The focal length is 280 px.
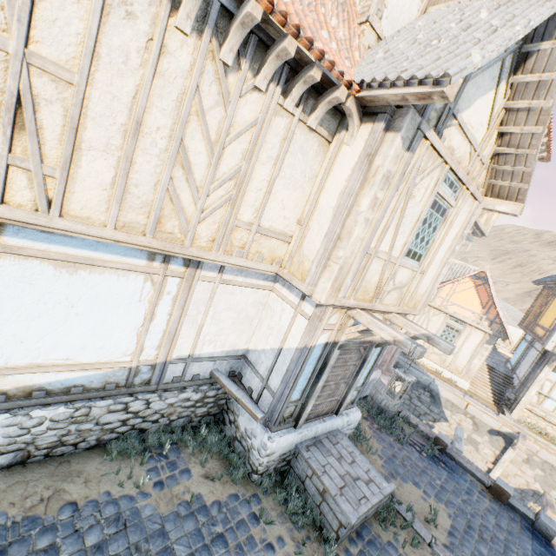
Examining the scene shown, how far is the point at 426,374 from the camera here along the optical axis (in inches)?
574

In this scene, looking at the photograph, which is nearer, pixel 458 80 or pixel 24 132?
pixel 24 132

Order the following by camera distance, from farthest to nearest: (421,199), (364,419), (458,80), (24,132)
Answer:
1. (364,419)
2. (421,199)
3. (458,80)
4. (24,132)

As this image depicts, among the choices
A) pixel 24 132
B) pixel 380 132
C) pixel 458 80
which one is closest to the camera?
pixel 24 132

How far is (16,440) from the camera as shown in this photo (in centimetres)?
414

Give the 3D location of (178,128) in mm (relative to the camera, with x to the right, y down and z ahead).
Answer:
(-1175, -1770, 3283)

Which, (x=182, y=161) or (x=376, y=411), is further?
(x=376, y=411)

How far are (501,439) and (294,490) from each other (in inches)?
502

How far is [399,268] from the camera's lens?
542 centimetres

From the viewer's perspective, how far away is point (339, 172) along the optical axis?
445cm

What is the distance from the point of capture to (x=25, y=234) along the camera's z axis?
3385 mm

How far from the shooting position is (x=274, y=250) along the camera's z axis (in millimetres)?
4957

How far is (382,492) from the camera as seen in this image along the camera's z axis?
556 cm

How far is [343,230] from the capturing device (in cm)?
434

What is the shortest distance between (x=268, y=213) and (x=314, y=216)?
2.60 ft

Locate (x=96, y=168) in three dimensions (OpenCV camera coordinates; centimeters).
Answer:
(-198, -120, 304)

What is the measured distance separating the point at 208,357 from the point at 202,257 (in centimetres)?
266

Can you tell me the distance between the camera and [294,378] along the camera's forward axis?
5.32 m

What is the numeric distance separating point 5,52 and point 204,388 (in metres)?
5.73

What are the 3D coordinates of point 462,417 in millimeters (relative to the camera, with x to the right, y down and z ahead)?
(9084, 6861, 13680)

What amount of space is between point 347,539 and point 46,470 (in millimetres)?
5377

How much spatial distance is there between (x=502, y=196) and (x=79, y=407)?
9.50 m

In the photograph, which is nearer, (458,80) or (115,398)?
(458,80)
